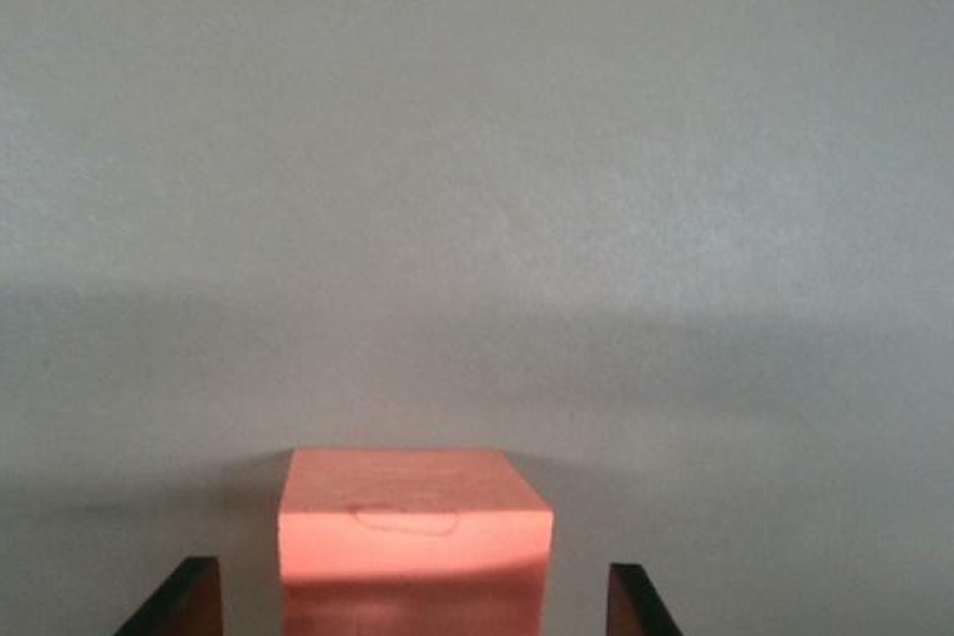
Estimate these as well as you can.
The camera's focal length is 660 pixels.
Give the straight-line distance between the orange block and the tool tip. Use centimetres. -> 2.8
